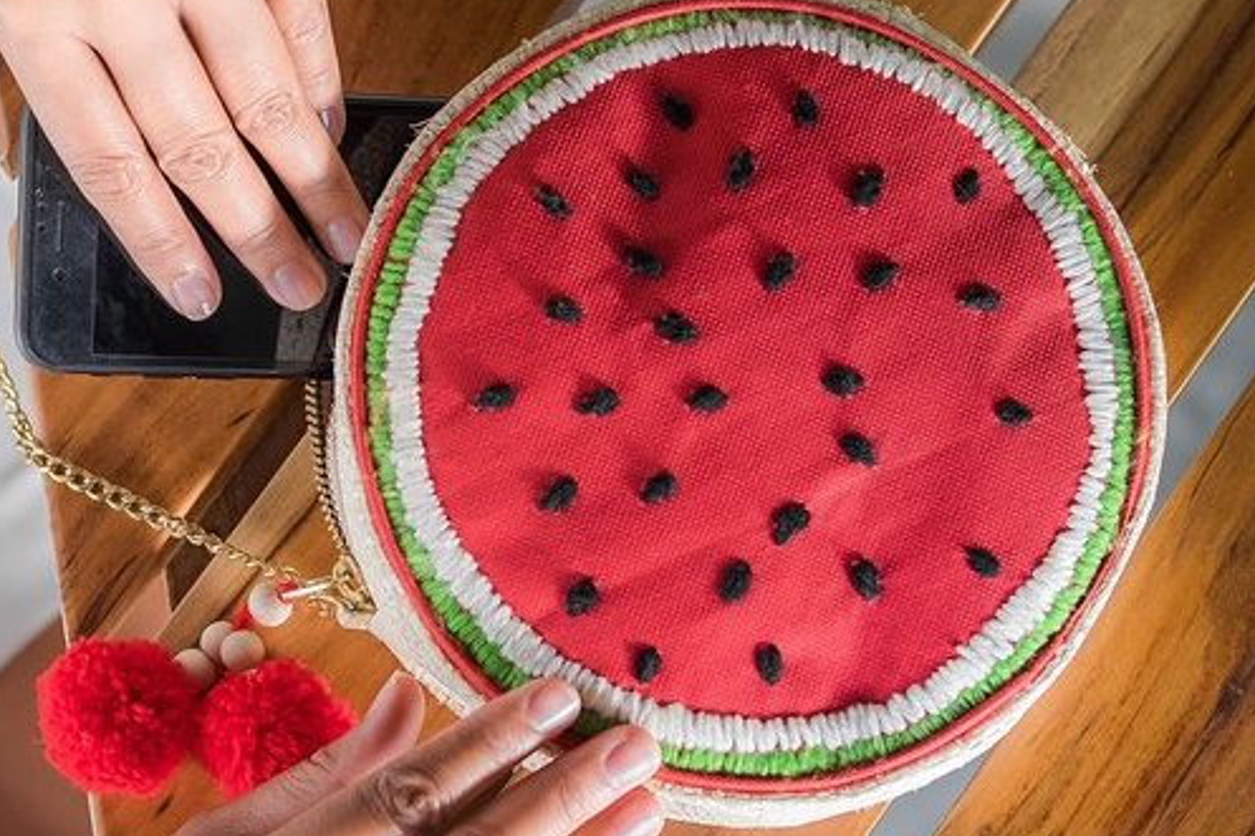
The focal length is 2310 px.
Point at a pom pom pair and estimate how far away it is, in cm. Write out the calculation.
Position in the image: (180, 716)
Opposite edges: (39, 713), (354, 721)
Size in the image = √((354 − 39)² + (721 − 713)²) = 315 px
True size ≈ 7.4 cm
Depth = focal length × true size ÷ size in the image = 2310 × 7.4 ÷ 315 = 54.3 cm
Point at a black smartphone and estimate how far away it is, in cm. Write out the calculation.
Position in the image: (135, 319)
Opposite edges: (18, 314), (438, 107)
Size in the image = √((438 − 18)² + (314 − 107)²) = 468 px
True size ≈ 10.7 cm
Depth = focal length × true size ÷ size in the image = 2310 × 10.7 ÷ 468 = 52.8 cm
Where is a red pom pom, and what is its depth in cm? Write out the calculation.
Position in the image: (117, 716)
Opposite edges: (46, 670), (183, 756)
Size in the image = √((183 − 46)² + (756 − 670)²) = 162 px
True size ≈ 3.8 cm
Depth = focal length × true size ÷ size in the image = 2310 × 3.8 ÷ 162 = 54.2 cm
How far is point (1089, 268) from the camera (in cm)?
48.3
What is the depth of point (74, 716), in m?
0.538
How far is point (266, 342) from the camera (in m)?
0.529
